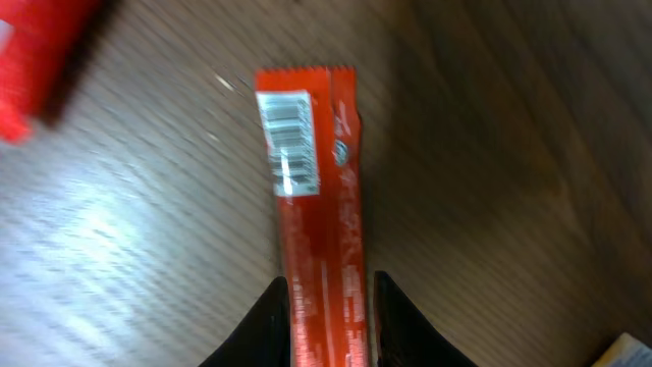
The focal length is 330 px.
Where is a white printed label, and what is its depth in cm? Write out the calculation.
Location: (286, 110)
Opposite edges: (283, 93), (295, 196)
Apparent span = sqrt((295 - 283)^2 + (196 - 93)^2) = 104 px
Physical span ≈ 3.1 cm
Distance from the camera = focal length * physical span / apparent span = 330 * 3.1 / 104 = 9.8 cm
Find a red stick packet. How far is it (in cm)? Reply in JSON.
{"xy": [307, 96], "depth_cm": 9.8}
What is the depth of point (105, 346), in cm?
11.4
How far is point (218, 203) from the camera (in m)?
0.11
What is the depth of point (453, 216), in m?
0.13
